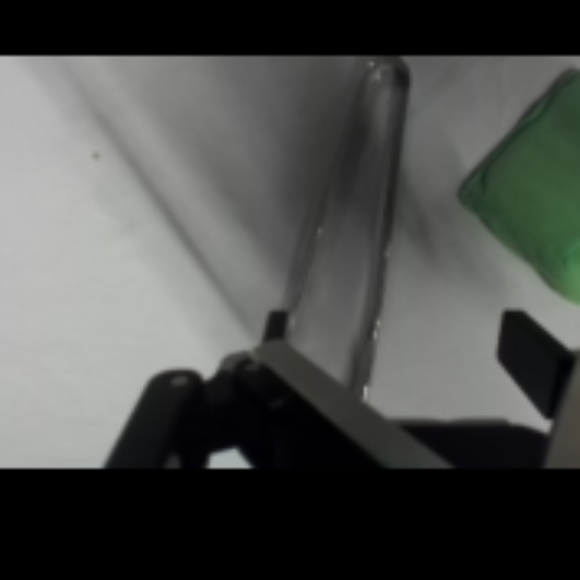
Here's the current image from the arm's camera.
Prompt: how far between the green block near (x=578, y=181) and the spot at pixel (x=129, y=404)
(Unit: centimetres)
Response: 29.8 centimetres

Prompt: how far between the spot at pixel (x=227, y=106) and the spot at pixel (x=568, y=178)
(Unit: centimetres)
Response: 17.7 centimetres

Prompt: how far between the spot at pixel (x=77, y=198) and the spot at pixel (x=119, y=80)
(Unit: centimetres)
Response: 7.1 centimetres

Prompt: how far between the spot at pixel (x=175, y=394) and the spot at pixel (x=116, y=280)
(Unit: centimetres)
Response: 17.5 centimetres

